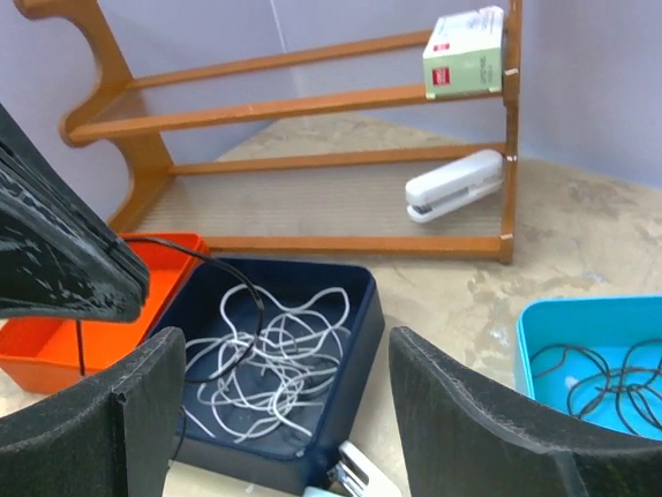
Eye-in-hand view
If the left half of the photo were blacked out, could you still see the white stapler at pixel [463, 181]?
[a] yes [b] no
a
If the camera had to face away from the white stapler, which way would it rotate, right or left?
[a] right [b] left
b
